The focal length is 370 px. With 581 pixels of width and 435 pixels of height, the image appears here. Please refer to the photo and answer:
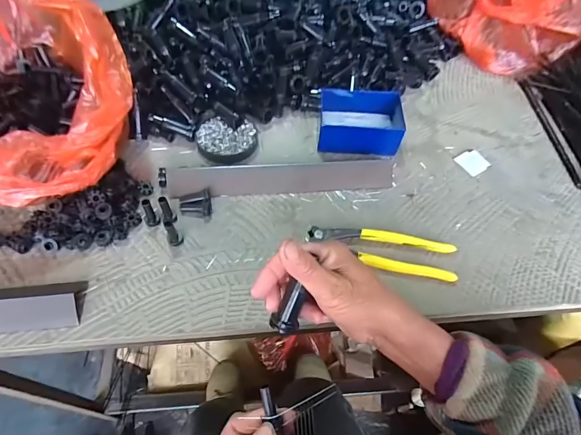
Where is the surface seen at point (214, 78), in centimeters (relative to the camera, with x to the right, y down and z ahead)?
(-10.9, -19.4, 52.3)

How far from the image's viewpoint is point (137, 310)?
1.205 ft

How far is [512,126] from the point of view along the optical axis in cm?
57.4

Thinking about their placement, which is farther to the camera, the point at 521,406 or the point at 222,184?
the point at 222,184

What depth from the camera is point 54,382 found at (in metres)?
1.045

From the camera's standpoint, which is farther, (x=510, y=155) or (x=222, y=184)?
(x=510, y=155)

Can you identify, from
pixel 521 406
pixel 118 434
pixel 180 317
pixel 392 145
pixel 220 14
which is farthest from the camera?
pixel 118 434

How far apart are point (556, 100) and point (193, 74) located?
1.795 feet

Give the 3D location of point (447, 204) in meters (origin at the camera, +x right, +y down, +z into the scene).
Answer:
(0.196, -0.015, 0.478)

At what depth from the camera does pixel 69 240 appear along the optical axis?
39.8 centimetres

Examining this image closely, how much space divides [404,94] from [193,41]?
1.119ft

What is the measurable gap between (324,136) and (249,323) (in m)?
0.269

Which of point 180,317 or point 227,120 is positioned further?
point 227,120

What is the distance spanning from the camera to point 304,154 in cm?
51.1

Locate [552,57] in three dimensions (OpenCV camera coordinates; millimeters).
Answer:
(417, -254, 637)

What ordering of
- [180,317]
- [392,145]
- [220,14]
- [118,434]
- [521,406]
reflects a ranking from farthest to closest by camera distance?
[118,434]
[220,14]
[392,145]
[180,317]
[521,406]

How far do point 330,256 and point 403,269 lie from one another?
0.157m

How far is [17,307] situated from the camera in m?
0.509

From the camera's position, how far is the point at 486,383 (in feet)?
0.861

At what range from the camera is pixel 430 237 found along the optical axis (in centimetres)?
44.7

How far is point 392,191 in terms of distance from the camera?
0.484 meters

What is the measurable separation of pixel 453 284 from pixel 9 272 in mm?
493

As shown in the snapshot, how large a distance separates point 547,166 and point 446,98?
0.584 feet
